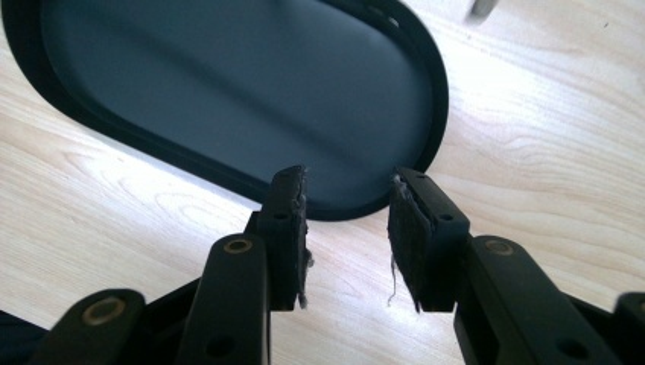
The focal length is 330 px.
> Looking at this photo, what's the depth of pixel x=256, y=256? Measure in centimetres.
6.7 cm
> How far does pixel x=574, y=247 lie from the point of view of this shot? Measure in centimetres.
24.8 cm
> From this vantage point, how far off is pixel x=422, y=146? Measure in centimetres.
24.0 cm
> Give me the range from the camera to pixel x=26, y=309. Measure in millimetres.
263 mm
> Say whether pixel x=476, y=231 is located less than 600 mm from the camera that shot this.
yes
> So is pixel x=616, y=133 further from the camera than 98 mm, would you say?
yes
